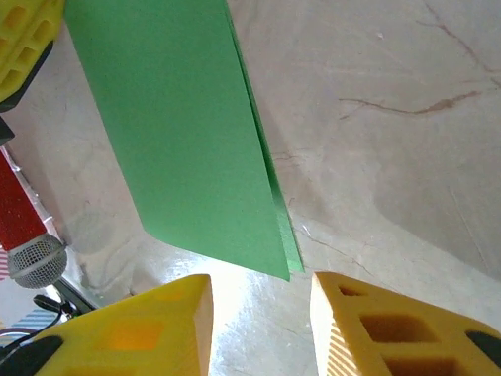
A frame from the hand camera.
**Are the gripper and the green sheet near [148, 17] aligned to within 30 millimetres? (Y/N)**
N

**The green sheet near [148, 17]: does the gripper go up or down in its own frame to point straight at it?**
up

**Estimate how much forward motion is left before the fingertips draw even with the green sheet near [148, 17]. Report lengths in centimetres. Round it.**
7 centimetres

